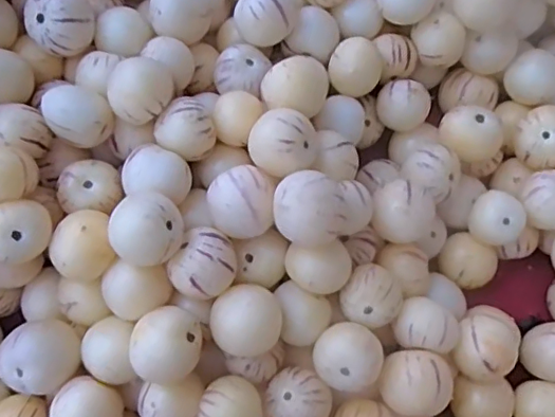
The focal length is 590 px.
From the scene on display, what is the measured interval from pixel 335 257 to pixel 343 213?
37mm

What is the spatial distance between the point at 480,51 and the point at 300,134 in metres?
0.212

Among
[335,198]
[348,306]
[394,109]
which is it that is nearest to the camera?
[335,198]

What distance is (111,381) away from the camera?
43.1 centimetres

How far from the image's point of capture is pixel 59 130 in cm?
44.7

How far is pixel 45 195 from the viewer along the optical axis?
1.462ft

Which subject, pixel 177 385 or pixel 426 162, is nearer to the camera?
pixel 177 385

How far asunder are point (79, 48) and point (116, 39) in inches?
1.19

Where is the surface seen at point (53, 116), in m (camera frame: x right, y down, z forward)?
(-0.167, -0.068, 0.440)

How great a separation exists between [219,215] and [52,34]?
0.197m

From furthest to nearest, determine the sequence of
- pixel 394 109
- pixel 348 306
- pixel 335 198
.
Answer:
pixel 394 109 → pixel 348 306 → pixel 335 198

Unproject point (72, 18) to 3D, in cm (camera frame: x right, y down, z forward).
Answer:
(-16.0, -14.8, 46.0)

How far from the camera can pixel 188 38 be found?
492mm

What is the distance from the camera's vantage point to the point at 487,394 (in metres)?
0.473

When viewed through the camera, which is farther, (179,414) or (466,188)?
(466,188)

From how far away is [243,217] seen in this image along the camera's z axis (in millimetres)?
421

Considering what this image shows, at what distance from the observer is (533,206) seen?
0.485 metres

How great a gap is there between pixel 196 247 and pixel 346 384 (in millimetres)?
144

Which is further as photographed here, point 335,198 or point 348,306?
point 348,306

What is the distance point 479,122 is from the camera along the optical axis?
1.627 ft

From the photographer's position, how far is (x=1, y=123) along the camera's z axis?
17.14 inches

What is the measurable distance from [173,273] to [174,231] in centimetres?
3.0

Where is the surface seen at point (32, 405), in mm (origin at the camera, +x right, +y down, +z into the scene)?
(-182, 146, 437)
